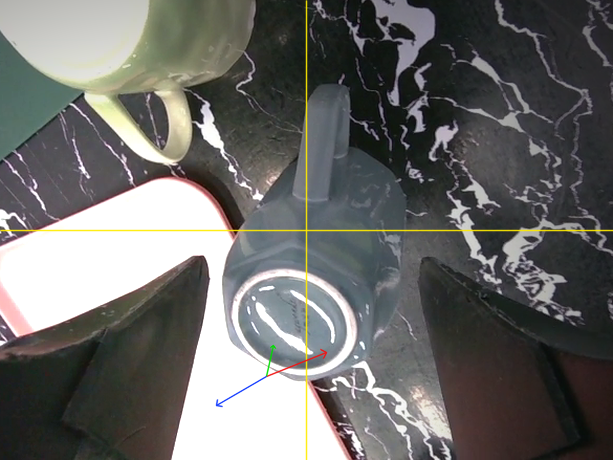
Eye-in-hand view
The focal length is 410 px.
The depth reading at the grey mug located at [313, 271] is 0.142 meters.
